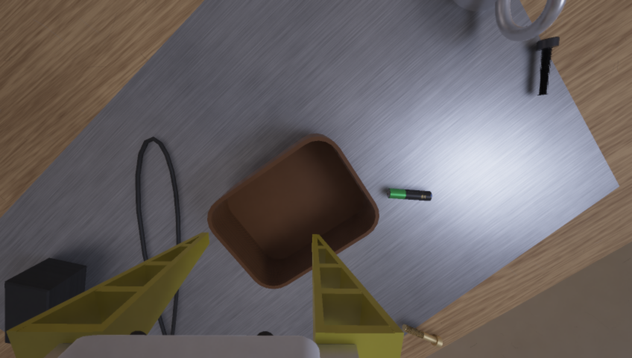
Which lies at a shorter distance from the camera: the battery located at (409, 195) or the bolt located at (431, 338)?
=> the battery
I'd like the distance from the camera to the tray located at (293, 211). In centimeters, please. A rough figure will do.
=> 25 centimeters
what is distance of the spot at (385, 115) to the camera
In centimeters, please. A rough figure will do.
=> 23 centimeters
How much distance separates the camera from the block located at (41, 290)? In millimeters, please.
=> 215 millimeters
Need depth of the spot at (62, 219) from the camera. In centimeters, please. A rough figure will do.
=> 24 centimeters
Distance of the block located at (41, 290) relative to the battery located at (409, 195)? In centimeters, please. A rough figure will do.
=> 36 centimeters
